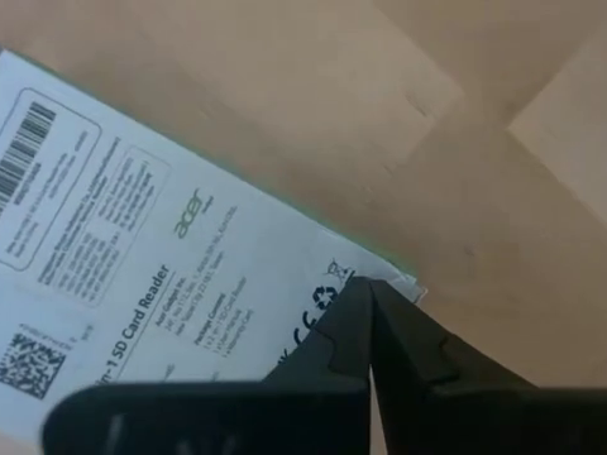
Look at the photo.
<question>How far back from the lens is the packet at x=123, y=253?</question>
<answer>About 11.0 centimetres.</answer>
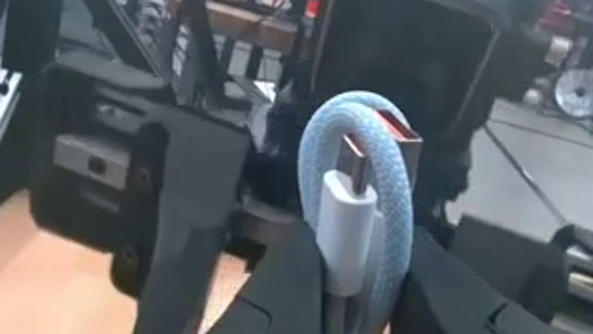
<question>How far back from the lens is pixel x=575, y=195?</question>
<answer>About 356.6 centimetres.</answer>
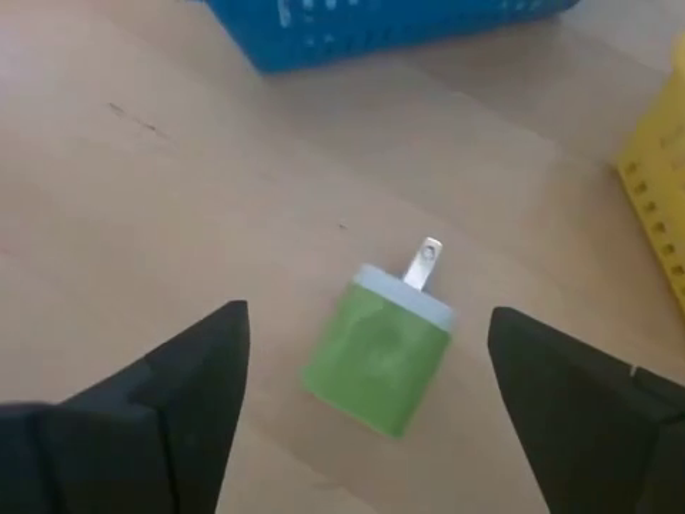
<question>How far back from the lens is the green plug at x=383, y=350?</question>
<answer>About 12.4 centimetres.</answer>
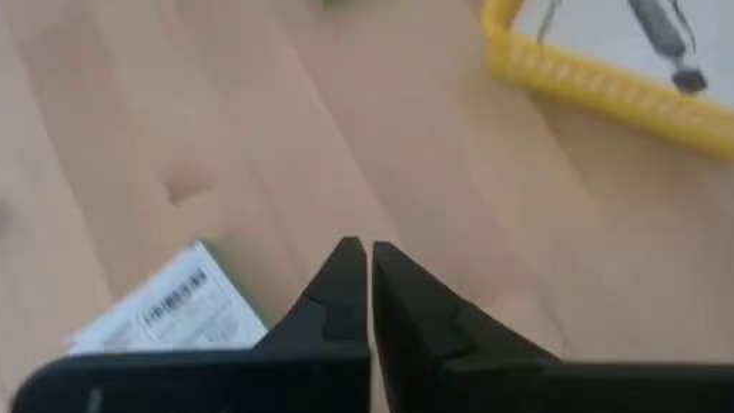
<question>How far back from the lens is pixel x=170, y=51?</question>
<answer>About 24.7 centimetres.</answer>
